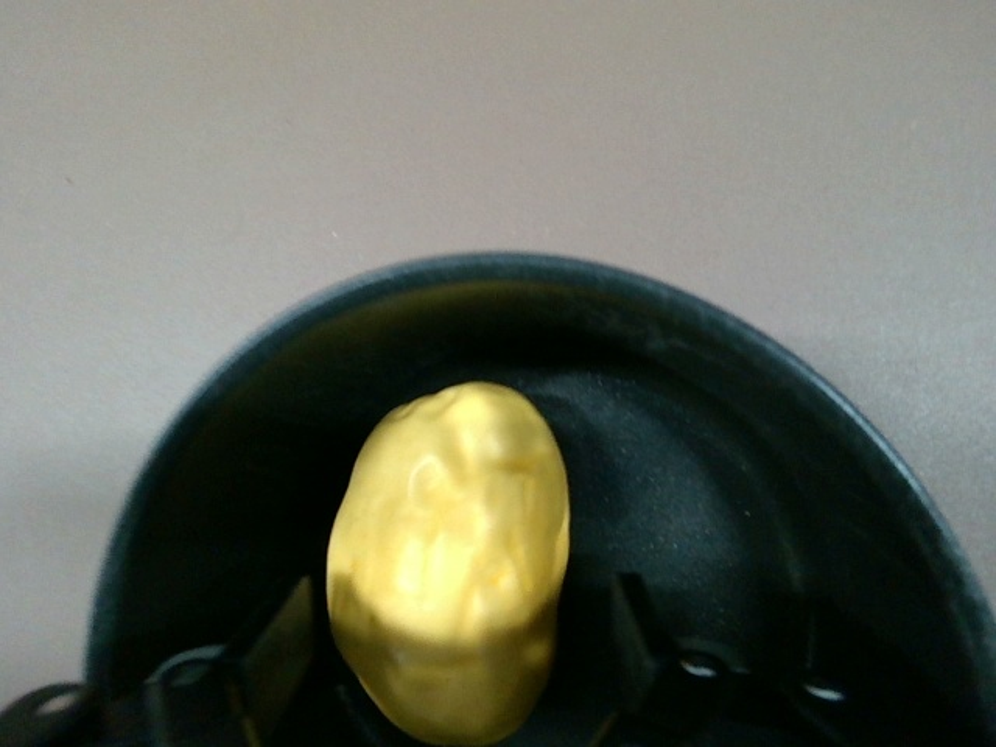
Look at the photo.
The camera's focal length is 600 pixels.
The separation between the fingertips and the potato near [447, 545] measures 0.023 metres.
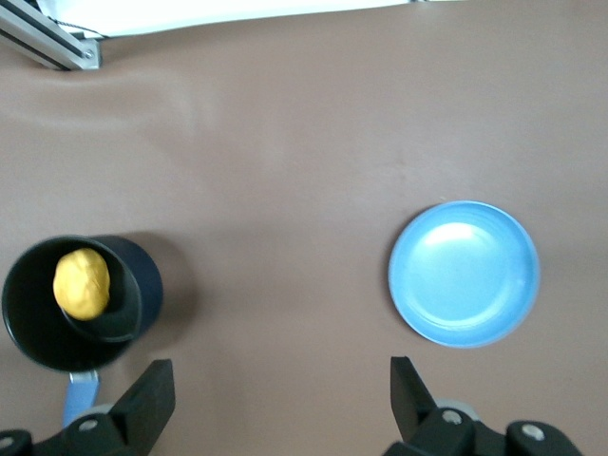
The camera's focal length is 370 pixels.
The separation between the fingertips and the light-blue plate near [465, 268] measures 0.412 metres.
